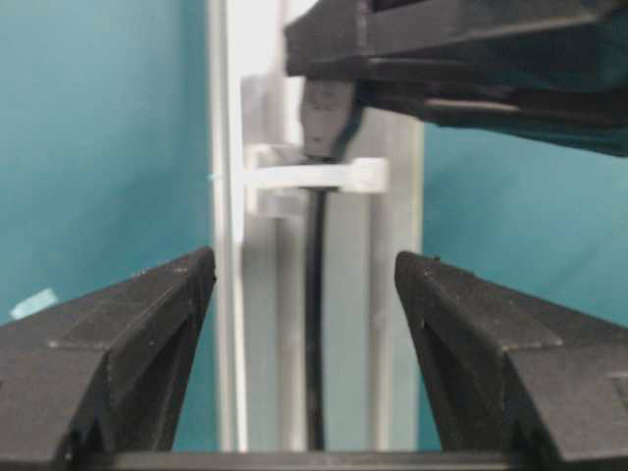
What is the Euclidean distance between the surface at (308, 363) and the surface at (384, 194)? Use cm. -> 5.5 cm
How much larger is the depth of the surface at (308, 363) than that of the surface at (163, 287)? Use cm. -> 7.0 cm
What depth would a depth sensor at the camera report for the surface at (240, 45)? Use cm. -> 17.2 cm
Please report the distance between the lens and the surface at (56, 111). Use cm. -> 18.0 cm
